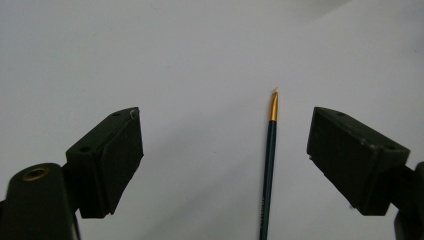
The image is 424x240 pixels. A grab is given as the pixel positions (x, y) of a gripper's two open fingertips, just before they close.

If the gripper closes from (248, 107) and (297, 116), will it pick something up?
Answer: Yes

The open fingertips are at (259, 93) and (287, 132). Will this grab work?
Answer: No

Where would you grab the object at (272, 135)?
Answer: [[257, 110], [287, 115]]

